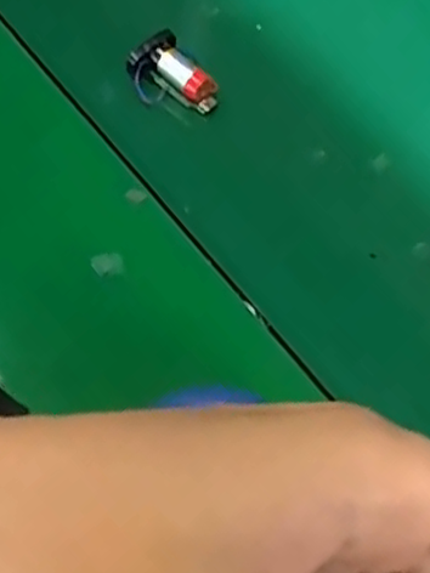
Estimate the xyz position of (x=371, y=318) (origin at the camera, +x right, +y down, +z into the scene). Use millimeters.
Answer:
(80, 17, 415)

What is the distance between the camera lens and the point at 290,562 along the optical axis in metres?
0.13

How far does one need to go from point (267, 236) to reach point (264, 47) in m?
0.13

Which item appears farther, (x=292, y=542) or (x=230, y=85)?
(x=230, y=85)

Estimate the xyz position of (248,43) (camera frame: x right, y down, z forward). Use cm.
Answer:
(1.9, -14.2, 48.1)

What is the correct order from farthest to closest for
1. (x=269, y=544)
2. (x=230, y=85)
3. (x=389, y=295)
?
(x=230, y=85), (x=389, y=295), (x=269, y=544)

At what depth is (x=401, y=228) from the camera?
0.42 metres

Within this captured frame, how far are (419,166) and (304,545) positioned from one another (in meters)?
0.34

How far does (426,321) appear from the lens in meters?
0.41

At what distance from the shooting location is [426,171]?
1.439ft

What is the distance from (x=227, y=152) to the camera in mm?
440

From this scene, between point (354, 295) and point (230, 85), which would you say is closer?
point (354, 295)

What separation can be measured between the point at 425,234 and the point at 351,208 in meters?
0.04

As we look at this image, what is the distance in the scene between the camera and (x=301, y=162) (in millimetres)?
440

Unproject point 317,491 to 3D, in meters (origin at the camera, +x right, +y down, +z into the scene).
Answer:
(0.016, 0.033, 0.127)

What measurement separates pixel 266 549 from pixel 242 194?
31.2cm

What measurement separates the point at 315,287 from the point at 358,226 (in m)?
0.04

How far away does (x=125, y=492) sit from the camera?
0.425 ft

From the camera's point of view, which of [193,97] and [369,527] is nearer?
[369,527]

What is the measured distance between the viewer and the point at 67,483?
132mm

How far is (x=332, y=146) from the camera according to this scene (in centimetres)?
44.6

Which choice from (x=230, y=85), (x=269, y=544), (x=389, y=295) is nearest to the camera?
(x=269, y=544)
